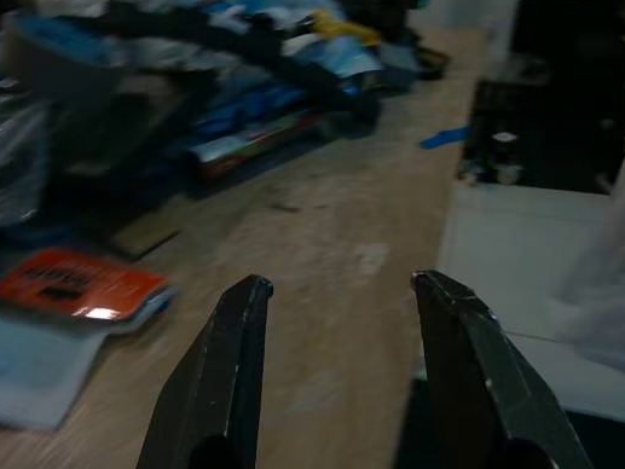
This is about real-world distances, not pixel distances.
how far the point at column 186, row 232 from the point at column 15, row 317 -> ~10.8 cm
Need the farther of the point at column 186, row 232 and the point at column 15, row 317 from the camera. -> The point at column 186, row 232 is farther.
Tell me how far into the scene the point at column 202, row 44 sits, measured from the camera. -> Depth: 38.8 cm.
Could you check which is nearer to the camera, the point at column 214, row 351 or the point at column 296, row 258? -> The point at column 214, row 351 is in front.
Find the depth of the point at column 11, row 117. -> Around 29.6 cm.
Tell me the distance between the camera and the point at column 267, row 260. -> It's 29.6 cm away.
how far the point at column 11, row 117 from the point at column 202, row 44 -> ~15.5 cm
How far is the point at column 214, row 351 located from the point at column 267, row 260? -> Best guess: 22.0 cm.
